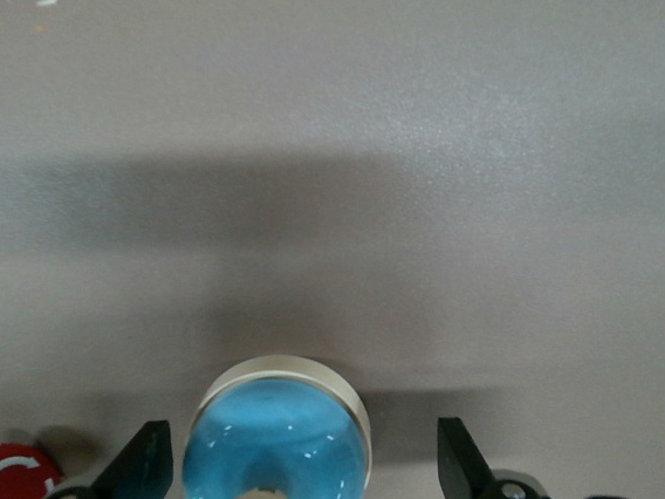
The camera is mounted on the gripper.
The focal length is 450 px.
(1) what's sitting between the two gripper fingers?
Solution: a round, shiny blue thing with a cream rim is between them.
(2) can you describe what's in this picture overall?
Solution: it's a mostly empty, plain greyish surface with some soft shadows across it. along the bottom there's a shiny round blue thing with a cream rim, with a black gripper finger on either side. part of a red knob with white arrows shows in the bottom left corner.
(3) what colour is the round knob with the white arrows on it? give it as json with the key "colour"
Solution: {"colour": "red"}
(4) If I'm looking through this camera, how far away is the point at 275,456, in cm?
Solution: About 12.5 cm
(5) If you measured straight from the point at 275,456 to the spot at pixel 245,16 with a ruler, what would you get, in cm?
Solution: About 12.9 cm
